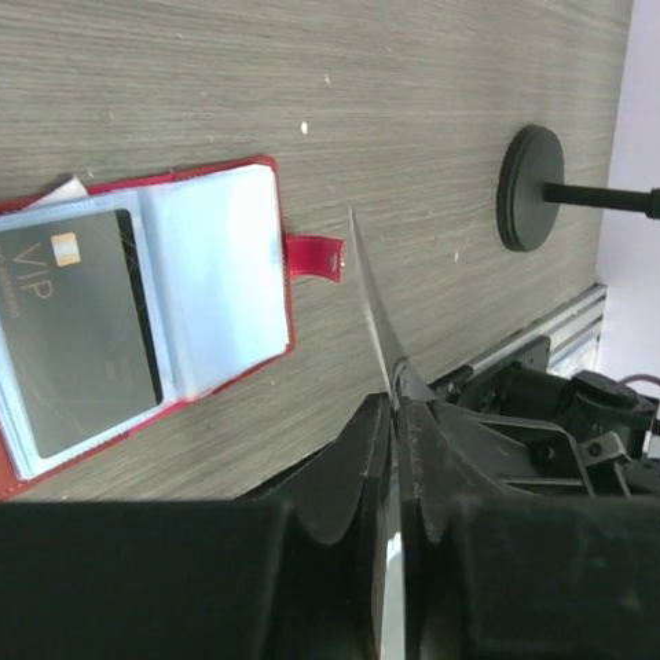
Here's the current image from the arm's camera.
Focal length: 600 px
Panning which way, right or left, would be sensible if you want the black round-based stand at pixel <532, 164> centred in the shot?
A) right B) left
A
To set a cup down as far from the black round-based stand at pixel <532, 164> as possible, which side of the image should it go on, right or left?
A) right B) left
B
